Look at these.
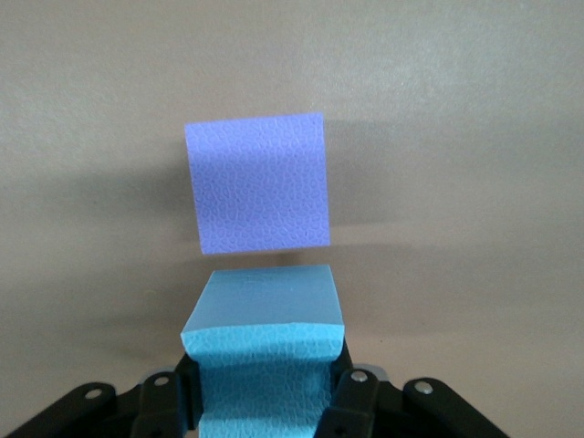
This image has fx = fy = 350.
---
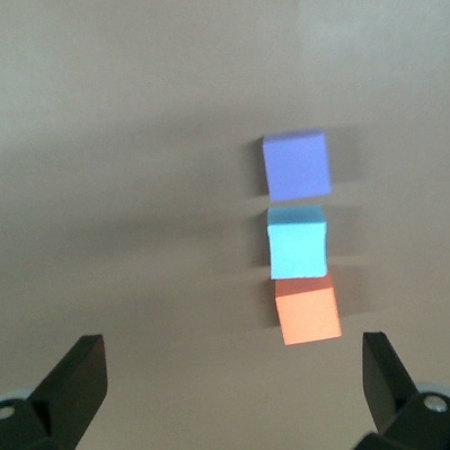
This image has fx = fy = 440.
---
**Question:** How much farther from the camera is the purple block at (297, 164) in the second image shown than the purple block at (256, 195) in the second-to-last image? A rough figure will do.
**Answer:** 27 cm

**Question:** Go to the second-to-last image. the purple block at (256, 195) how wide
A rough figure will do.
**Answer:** 6 cm

